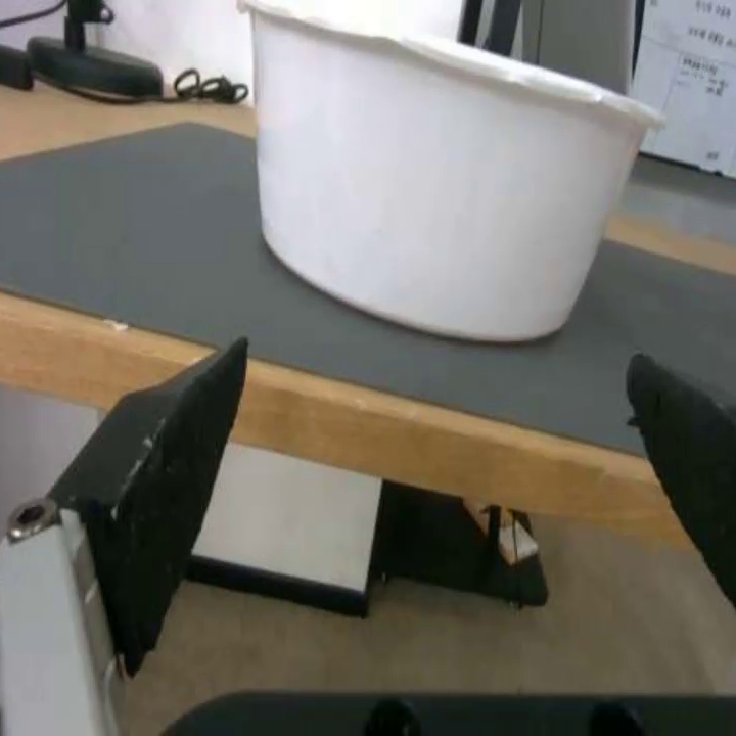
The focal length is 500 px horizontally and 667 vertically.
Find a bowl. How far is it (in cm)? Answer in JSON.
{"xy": [440, 184], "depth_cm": 20.9}
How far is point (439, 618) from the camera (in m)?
1.188
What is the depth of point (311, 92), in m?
0.209
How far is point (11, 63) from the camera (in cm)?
47.4
